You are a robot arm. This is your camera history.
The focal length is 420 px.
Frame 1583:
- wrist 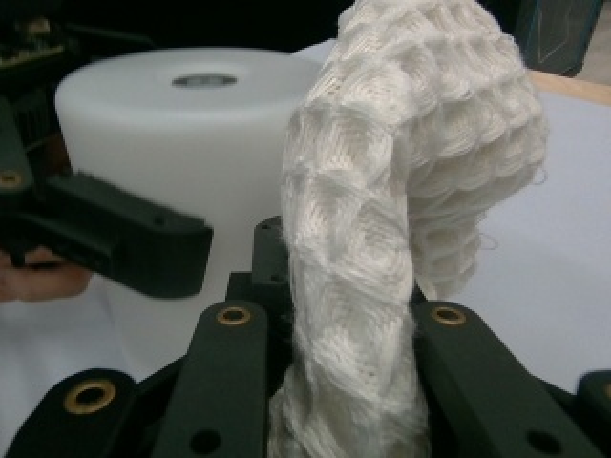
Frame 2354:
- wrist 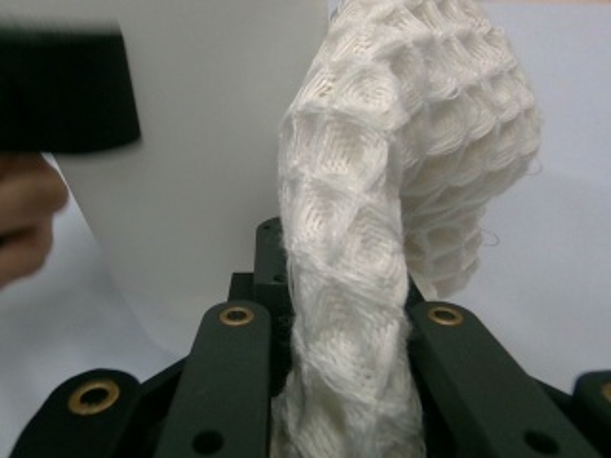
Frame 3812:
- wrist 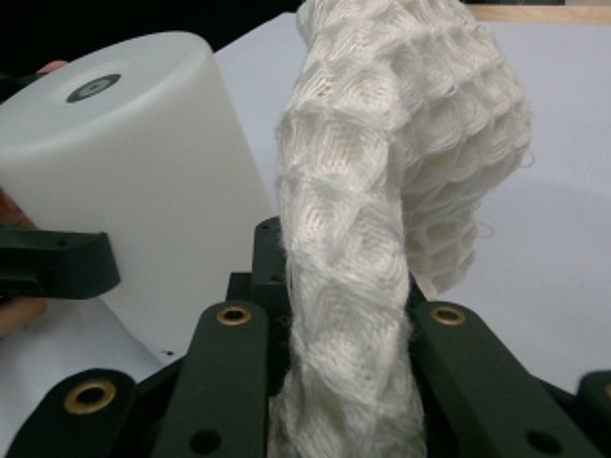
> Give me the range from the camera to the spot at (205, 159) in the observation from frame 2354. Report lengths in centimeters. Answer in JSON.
{"result_cm": 13.9}
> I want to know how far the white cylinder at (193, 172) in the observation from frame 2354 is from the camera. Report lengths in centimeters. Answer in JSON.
{"result_cm": 14.1}
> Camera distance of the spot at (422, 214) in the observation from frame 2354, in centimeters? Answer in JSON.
{"result_cm": 10.4}
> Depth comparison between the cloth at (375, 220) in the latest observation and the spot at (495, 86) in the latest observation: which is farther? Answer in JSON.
{"result": "spot at (495, 86) in the latest observation"}
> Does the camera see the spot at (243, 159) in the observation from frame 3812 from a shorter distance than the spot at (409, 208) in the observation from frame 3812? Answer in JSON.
{"result": false}
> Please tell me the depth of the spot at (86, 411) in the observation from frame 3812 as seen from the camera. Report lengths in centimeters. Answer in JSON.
{"result_cm": 5.5}
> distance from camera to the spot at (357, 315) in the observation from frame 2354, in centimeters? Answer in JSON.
{"result_cm": 6.8}
